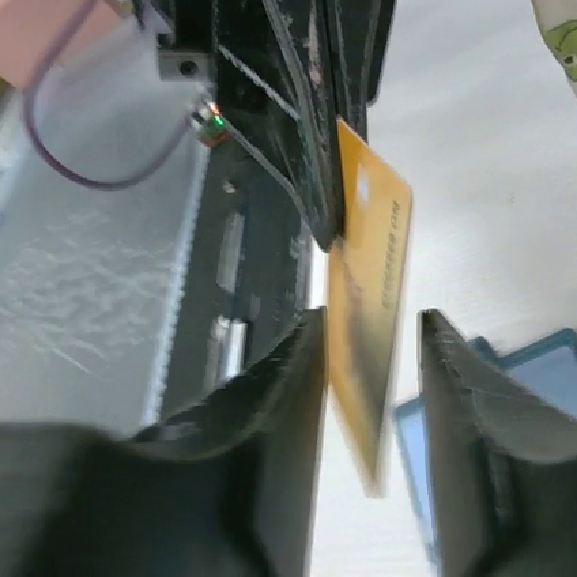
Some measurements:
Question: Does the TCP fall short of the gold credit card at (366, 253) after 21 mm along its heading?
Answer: no

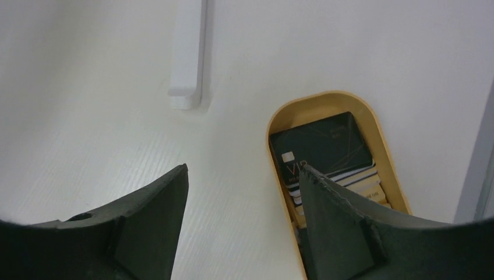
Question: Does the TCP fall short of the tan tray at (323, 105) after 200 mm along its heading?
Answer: no

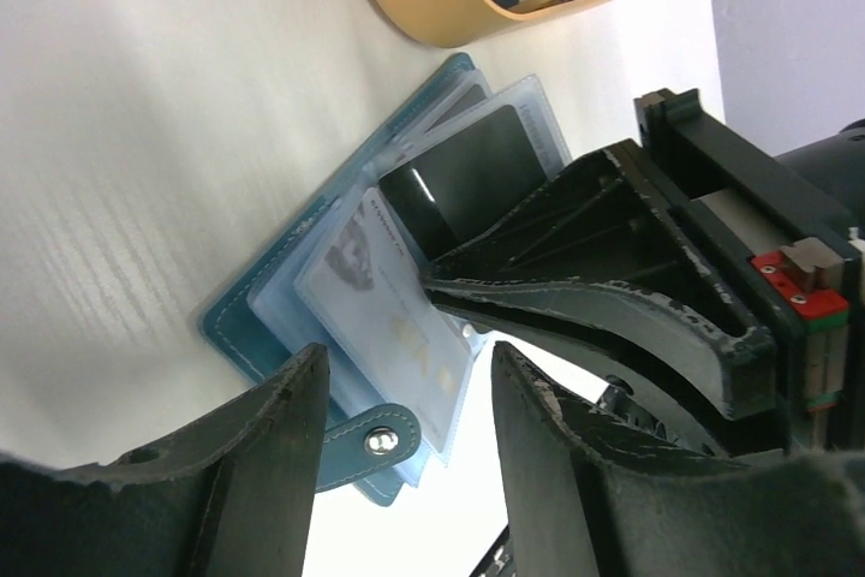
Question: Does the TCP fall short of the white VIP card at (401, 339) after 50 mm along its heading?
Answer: no

